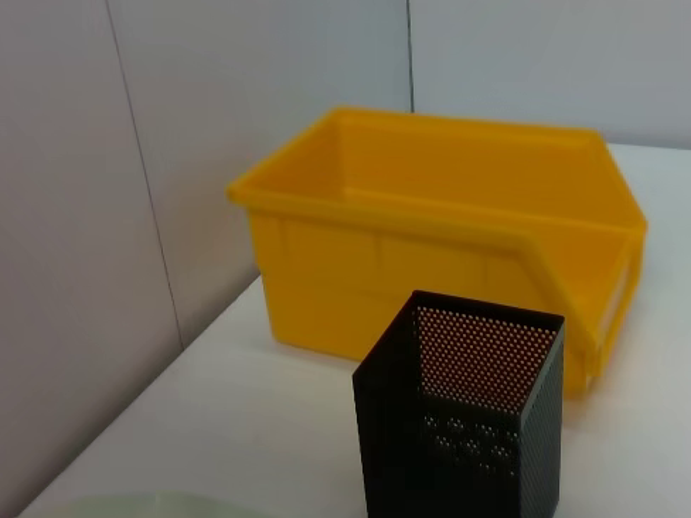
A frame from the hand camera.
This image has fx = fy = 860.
Q1. Next: depth of the spot at pixel (371,338) minus depth of the bin located at (445,242). No need to be exact.
A1. 7 centimeters

Q2. Give me the depth of the spot at pixel (448,290). No need to be exact.
A2. 47 centimeters

Q3. Work out how far the spot at pixel (494,344) is from the camera's viewpoint. No need to be exact.
A3. 40 centimeters

Q4. Tell me by how much the spot at pixel (664,101) is farther from the camera than the spot at pixel (484,500). No need to be exact.
A4. 43 centimeters

Q5. how far the bin located at (445,242) from the spot at pixel (391,29)
No need to be exact.
A5. 42 centimeters

